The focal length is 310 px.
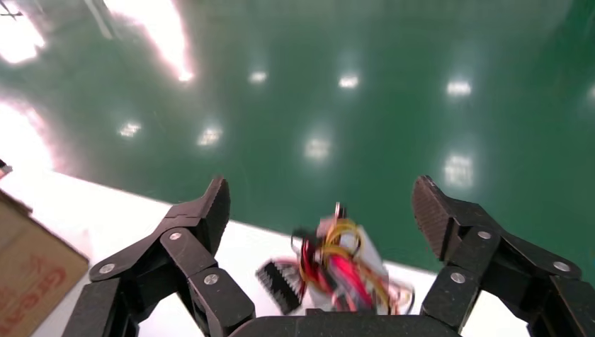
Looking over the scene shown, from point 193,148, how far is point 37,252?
1.183 ft

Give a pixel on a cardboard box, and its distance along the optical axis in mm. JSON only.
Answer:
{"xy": [26, 281], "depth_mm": 454}

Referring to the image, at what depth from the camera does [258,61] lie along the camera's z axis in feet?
3.218

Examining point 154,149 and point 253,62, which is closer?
point 154,149

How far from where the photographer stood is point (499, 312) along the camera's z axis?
0.415m

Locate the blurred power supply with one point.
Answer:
[343,271]

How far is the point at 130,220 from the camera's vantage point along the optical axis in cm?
61.3

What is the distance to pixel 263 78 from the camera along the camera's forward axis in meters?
0.912

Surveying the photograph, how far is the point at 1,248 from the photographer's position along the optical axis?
41.7 cm

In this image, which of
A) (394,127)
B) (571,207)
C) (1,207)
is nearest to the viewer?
(1,207)

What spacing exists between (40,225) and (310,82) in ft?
2.197

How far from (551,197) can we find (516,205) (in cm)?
6.4

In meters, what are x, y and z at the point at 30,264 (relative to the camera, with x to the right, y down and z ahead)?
(-0.395, 0.142, 0.454)

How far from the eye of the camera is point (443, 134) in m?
0.665

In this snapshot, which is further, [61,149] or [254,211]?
[61,149]

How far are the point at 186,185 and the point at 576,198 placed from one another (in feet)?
2.401

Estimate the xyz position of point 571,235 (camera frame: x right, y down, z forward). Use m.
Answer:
(0.433, 0.106, 0.479)

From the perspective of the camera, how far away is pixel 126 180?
0.698 metres

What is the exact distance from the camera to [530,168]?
57.7 cm
